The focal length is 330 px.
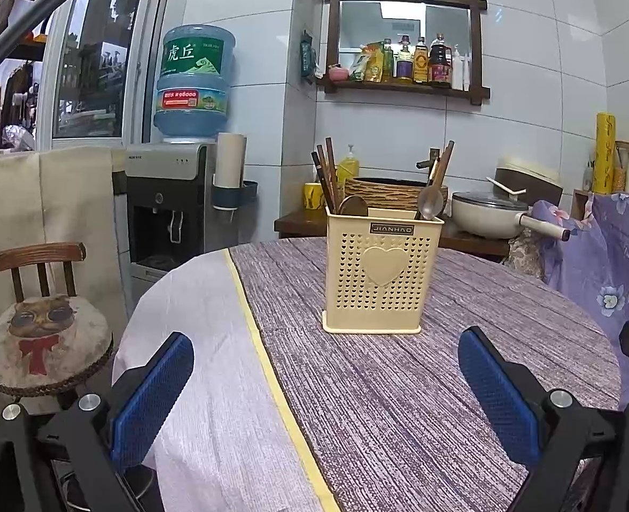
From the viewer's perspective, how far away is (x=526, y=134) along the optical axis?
118.5 cm

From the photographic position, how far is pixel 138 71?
3.098 ft

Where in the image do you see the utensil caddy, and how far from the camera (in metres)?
[384,275], 0.393 metres

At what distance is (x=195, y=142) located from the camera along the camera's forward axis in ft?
3.12

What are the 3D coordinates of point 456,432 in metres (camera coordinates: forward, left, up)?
(0.244, -0.125, -0.161)

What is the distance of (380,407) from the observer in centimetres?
28.3

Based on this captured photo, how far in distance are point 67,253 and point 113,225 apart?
0.38 m

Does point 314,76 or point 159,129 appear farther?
point 314,76

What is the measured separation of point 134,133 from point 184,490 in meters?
1.19

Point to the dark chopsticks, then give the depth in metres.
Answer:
(325,172), 0.414 metres

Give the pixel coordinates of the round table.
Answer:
(431, 414)

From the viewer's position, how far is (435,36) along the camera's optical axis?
116.4cm

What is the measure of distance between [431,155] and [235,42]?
0.91 meters

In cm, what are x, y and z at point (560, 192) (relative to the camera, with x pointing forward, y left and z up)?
(102.2, -98.4, 24.1)

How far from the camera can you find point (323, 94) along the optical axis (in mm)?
1378

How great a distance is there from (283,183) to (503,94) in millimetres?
1064

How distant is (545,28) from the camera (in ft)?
3.22

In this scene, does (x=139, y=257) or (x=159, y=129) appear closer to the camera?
(x=159, y=129)

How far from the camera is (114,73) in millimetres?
879

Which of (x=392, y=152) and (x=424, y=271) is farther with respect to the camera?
(x=392, y=152)
